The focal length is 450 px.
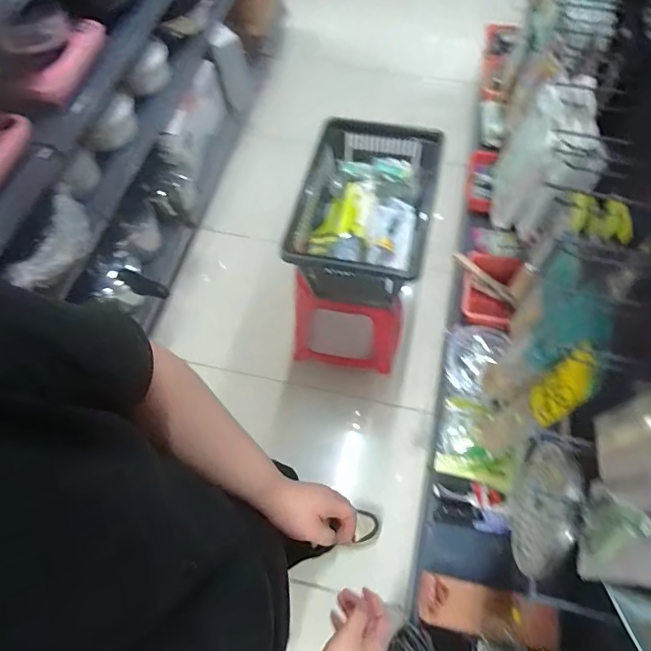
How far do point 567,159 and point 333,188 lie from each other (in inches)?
23.47

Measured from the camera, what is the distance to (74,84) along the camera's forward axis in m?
1.166

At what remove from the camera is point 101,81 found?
1.266 metres

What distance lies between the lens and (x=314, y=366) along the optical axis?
62.03 inches

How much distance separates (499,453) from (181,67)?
1626 mm

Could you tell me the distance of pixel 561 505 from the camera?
24.88 inches

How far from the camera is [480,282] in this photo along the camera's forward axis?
1491 mm

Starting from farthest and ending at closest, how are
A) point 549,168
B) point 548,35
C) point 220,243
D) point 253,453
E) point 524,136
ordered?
point 220,243 > point 548,35 > point 524,136 > point 549,168 > point 253,453

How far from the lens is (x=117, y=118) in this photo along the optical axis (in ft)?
4.284

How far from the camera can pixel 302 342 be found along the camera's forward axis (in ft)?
5.050

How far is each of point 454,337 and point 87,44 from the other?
1.334 metres

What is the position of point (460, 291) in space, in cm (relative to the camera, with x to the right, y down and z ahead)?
(47.2, -11.7, 155.3)

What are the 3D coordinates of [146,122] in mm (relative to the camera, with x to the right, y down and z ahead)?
(-592, -670, 1507)

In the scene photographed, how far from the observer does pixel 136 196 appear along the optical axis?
147.9 centimetres

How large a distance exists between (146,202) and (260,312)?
0.644m

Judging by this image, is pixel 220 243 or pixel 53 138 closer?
pixel 53 138

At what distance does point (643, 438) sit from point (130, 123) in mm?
1434

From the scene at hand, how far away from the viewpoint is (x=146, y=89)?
1.448m

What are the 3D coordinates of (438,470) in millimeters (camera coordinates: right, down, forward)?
(320, 409, 1249)

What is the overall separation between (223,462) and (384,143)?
3.215 feet

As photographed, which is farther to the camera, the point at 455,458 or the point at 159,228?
the point at 159,228

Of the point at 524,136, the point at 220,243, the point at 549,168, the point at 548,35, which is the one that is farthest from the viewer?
the point at 220,243
